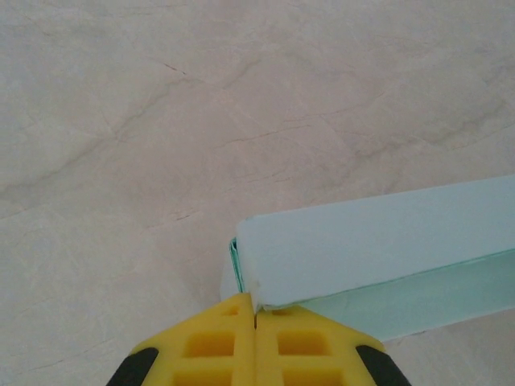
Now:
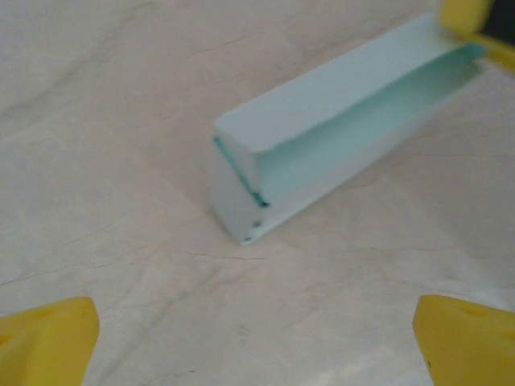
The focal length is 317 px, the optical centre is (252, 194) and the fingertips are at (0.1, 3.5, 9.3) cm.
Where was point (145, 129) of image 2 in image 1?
[156, 229]
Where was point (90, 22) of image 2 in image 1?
[119, 95]
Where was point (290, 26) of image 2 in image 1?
[344, 120]
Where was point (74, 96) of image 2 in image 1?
[83, 179]
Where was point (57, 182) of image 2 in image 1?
[41, 284]
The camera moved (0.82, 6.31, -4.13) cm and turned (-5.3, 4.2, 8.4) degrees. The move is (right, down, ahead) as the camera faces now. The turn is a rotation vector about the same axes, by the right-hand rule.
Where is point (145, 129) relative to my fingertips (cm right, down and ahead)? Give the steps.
Match in image 1: (156, 229)
Lens distortion: small
Corrected for the turn = (156, 229) rotated by (5.3, -4.2, -8.4) degrees = (135, 216)
Shift in y = 216 - 129 = 87 px
Pixels from centre = 216 - 194 = 22 px
Depth = (focal length * move down - pixels from centre * move ahead) / shift = (317 * 6.31 - 22 * (-4.13)) / 87 = (2000.27 - (-90.86)) / 87 = 2091.13 / 87 = 24.0 cm
Right of the camera = (x - centre x) * depth / focal length = (145 - 252) * 24.0 / 317 = -8.1 cm
Down from the camera = (y - centre y) * depth / focal length = (129 - 194) * 24.0 / 317 = -4.9 cm
Offset = (right, down, depth) - fingertips = (-8.1, -4.9, 24.0) - (0.1, 3.5, 9.3) = (-8.2, -8.4, 14.7) cm
Between the fingers? no
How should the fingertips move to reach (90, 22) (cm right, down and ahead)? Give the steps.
Match in image 1: (119, 95)
Lens distortion: small
Corrected for the turn = (119, 95) rotated by (5.3, -4.2, -8.4) degrees = (70, 82)
Shift in y = 82 - 22 = 60 px
Pixels from centre = 82 - 194 = -112 px
Depth = (focal length * move down - pixels from centre * move ahead) / shift = (317 * 6.31 - (-112) * (-4.13)) / 60 = (2000.27 - 462.56) / 60 = 1537.71 / 60 = 25.6 cm
Right of the camera ~ -13.3 cm
Down from the camera ~ -14.0 cm
Offset = (right, down, depth) - fingertips = (-13.3, -14.0, 25.6) - (0.1, 3.5, 9.3) = (-13.4, -17.5, 16.3) cm
Between the fingers? no
